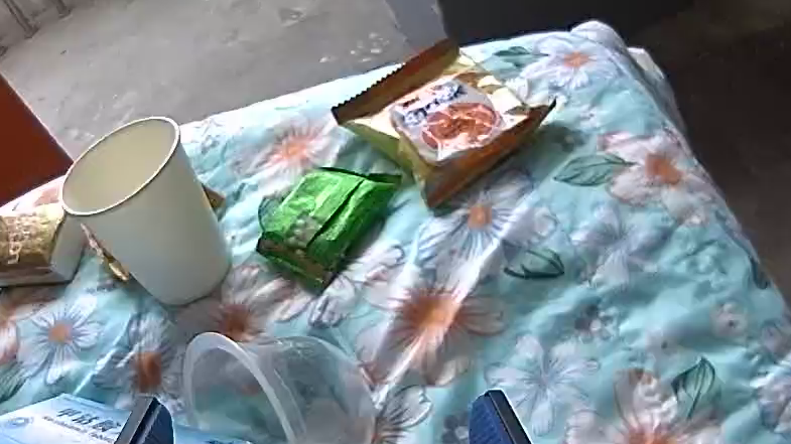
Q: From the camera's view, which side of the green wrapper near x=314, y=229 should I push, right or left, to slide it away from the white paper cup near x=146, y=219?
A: left
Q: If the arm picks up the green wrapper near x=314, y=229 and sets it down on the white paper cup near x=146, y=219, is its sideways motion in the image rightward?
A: no
